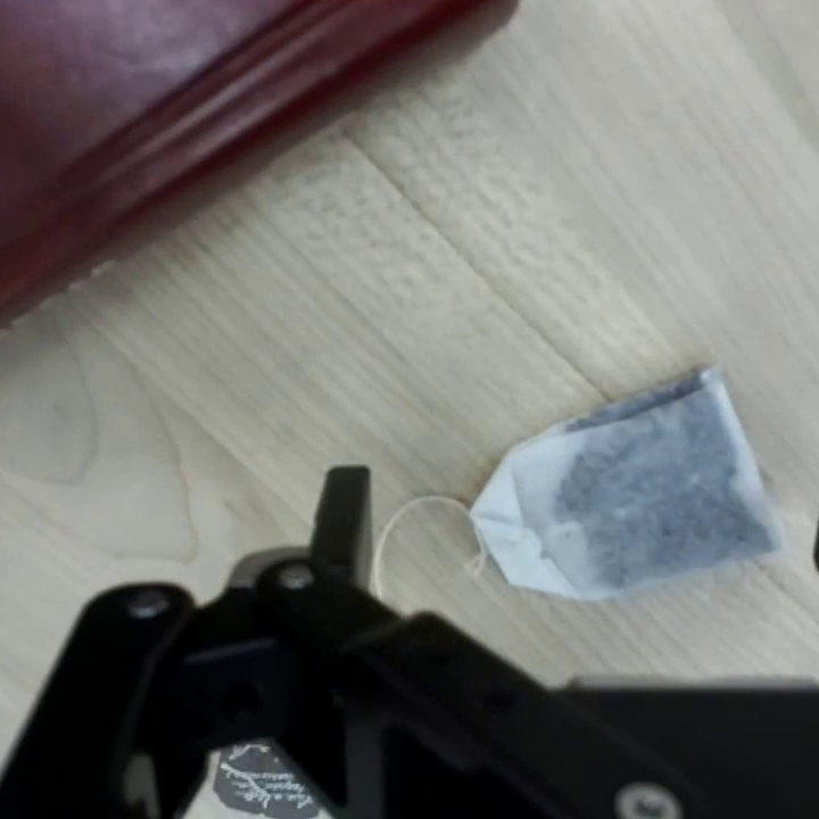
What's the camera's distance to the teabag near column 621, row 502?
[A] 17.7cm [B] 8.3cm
A
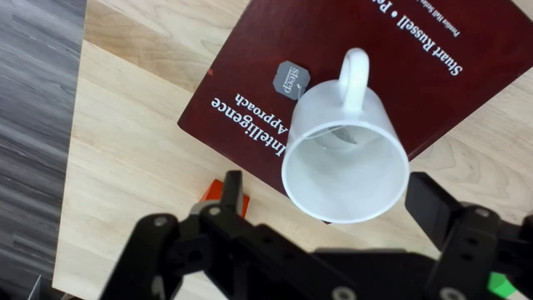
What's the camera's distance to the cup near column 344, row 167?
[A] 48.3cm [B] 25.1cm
B
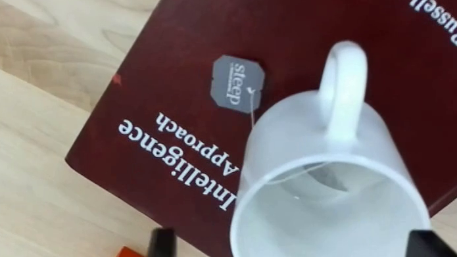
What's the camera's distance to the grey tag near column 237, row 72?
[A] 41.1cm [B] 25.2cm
B
